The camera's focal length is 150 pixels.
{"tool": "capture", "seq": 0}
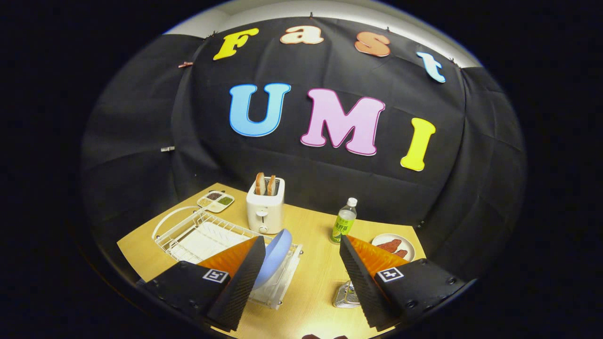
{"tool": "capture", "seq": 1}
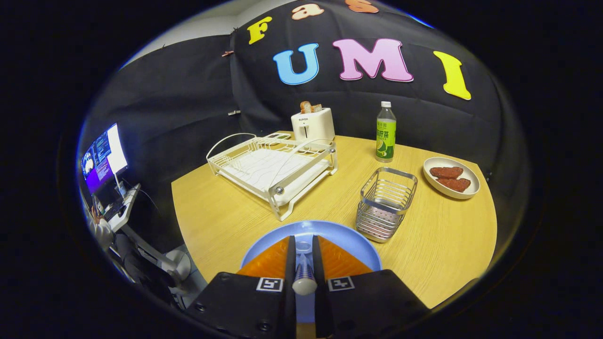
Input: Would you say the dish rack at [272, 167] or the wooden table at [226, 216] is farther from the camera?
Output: the dish rack
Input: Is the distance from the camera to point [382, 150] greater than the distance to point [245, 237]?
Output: yes
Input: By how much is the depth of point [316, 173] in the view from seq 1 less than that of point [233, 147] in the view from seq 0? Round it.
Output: 33 cm
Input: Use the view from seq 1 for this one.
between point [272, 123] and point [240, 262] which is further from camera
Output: point [272, 123]
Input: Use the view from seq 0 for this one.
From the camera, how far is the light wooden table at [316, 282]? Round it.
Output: approximately 33 cm
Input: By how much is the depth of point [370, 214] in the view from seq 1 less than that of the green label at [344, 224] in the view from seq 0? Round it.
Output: 24 cm
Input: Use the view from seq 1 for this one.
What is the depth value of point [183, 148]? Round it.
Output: approximately 76 cm
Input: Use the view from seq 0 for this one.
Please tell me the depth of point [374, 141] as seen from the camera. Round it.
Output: approximately 62 cm
